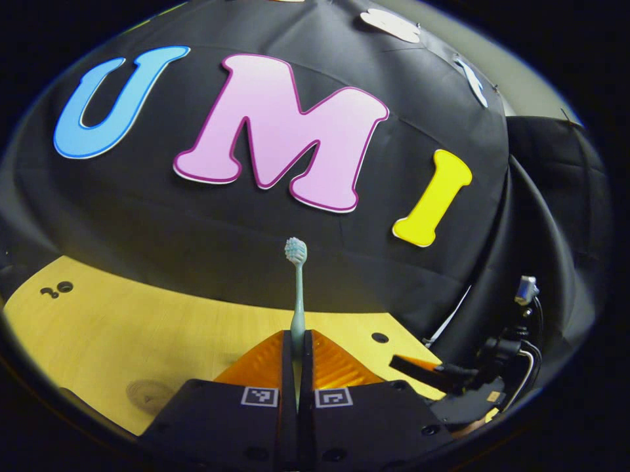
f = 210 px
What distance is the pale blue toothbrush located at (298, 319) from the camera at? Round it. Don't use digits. five inches
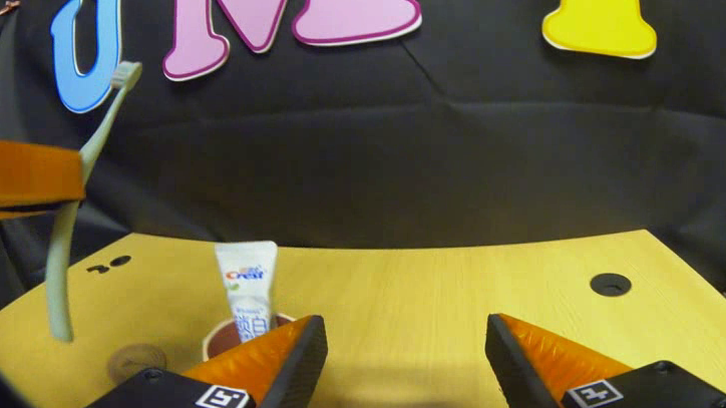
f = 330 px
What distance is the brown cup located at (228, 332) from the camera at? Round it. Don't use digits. eight inches
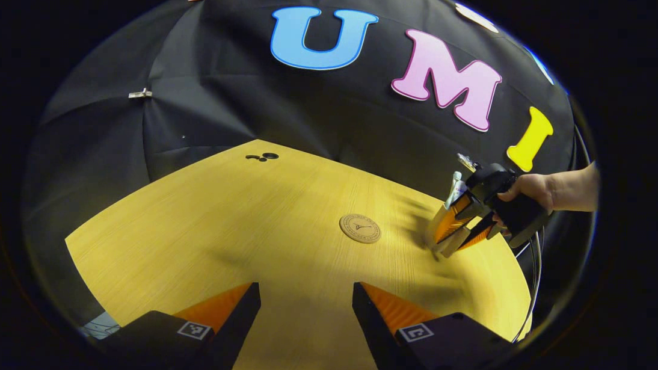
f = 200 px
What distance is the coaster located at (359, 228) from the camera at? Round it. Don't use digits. fourteen inches
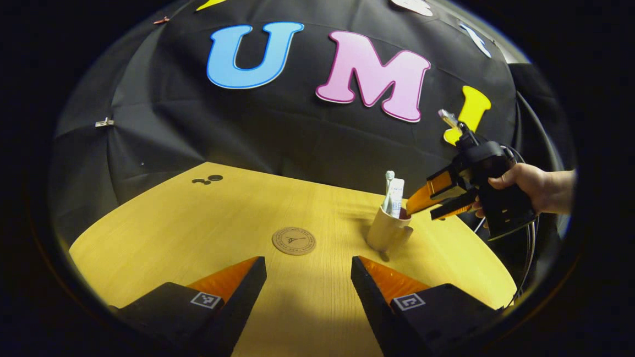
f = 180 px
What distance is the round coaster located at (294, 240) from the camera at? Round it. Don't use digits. thirteen inches
